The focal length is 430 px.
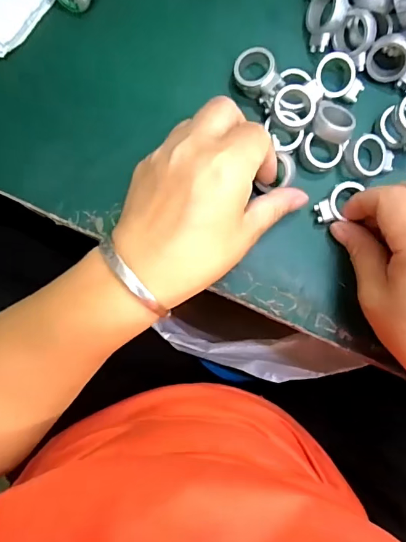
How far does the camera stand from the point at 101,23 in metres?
0.283

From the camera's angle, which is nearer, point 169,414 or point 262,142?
point 262,142

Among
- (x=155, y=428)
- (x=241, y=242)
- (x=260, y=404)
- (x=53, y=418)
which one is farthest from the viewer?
(x=260, y=404)

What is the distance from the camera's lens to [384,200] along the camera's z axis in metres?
0.232

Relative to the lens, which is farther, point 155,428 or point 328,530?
point 155,428

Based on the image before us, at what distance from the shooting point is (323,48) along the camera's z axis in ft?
0.905

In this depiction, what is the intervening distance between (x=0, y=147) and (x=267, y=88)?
173 millimetres

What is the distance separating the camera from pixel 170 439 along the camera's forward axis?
11.98 inches

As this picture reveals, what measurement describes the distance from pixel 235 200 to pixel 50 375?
5.53 inches

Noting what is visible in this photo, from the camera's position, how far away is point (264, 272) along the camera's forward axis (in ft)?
0.910

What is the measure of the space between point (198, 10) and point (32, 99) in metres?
0.121

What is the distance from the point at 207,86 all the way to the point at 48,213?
0.431ft

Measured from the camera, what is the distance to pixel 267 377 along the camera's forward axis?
1.361 feet

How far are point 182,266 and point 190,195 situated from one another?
36 mm

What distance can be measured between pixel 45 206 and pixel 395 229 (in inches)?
8.11

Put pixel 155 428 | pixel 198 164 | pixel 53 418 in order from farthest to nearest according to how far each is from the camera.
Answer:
1. pixel 155 428
2. pixel 53 418
3. pixel 198 164

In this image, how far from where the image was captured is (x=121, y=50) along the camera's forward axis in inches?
11.22

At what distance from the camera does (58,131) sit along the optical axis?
0.283m

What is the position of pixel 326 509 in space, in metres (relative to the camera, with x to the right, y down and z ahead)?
(0.068, 0.132, 0.230)

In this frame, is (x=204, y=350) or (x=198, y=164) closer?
(x=198, y=164)

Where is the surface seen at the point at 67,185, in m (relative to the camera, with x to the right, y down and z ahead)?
(-0.088, -0.054, 0.276)

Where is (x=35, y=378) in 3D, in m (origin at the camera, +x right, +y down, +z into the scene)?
(-0.093, 0.060, 0.233)

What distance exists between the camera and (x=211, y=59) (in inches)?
11.04
